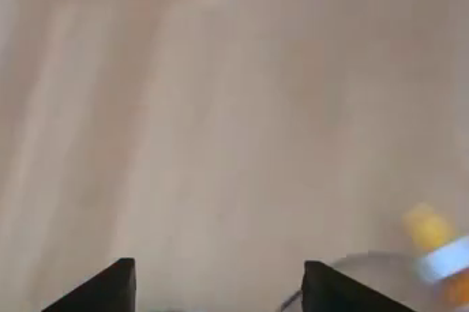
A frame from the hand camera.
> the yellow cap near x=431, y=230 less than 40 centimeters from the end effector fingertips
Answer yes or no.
yes
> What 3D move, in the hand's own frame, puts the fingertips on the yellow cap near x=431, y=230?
13.7 centimeters to the right, 4.7 centimeters down, 13.7 centimeters forward
